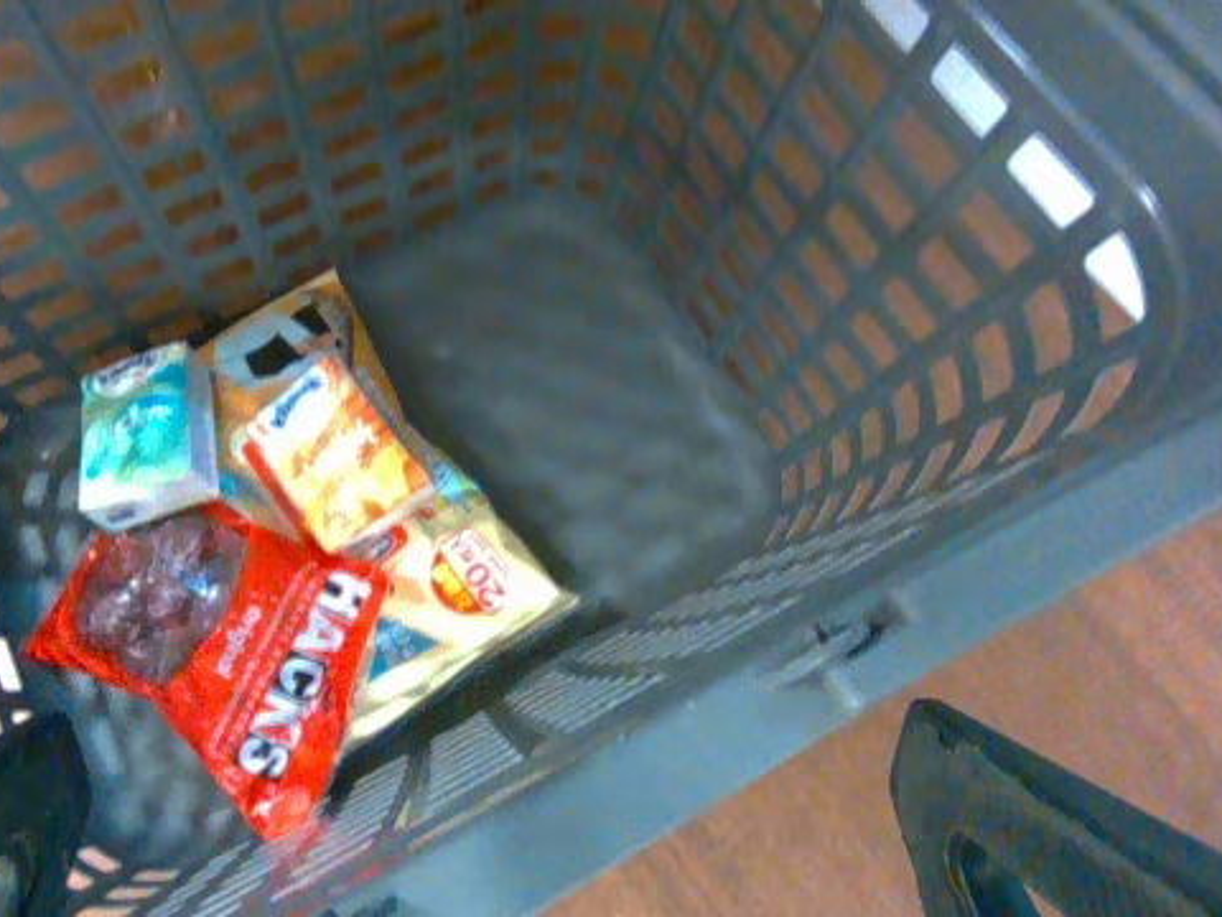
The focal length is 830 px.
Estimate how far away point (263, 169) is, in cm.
35.3
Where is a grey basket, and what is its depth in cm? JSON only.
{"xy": [818, 268], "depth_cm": 32.3}
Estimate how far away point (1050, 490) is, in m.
0.15
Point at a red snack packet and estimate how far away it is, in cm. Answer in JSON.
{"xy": [253, 699], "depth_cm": 33.1}
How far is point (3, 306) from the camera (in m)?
0.34
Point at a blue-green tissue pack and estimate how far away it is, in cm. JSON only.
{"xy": [146, 396], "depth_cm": 35.2}
